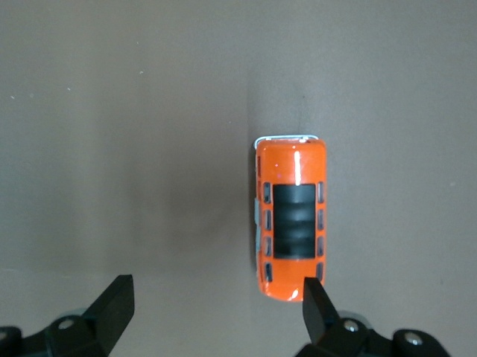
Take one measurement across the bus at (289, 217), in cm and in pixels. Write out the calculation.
Actual span ~ 5.0 cm
Edges: (255, 218), (326, 217)
Span in pixels = sqrt((326 - 255)**2 + (218 - 217)**2) = 71 px
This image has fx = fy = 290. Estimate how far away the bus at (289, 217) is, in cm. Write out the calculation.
Distance = focal length * actual span / span in pixels = 290 * 5.0 / 71 = 20.4 cm
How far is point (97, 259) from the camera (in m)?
0.253
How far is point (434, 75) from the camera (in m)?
0.223
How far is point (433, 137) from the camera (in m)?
0.228
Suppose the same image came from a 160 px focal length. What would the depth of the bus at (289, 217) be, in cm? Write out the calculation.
Distance = focal length * actual span / span in pixels = 160 * 5.0 / 71 = 11.3 cm
